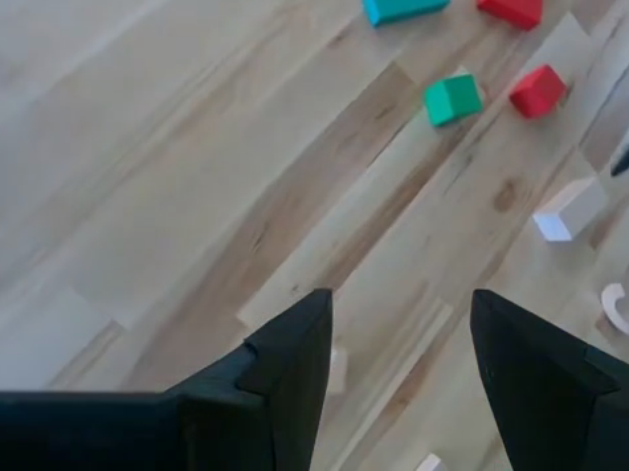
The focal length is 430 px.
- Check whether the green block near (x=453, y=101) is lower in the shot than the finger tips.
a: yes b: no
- b
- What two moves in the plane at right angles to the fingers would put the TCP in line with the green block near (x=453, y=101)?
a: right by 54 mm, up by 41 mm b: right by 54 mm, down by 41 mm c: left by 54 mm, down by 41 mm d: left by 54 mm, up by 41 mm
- a
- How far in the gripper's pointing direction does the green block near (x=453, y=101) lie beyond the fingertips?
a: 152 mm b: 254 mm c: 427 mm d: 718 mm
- b
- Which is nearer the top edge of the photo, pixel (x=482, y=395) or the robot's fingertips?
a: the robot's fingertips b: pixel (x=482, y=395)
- a
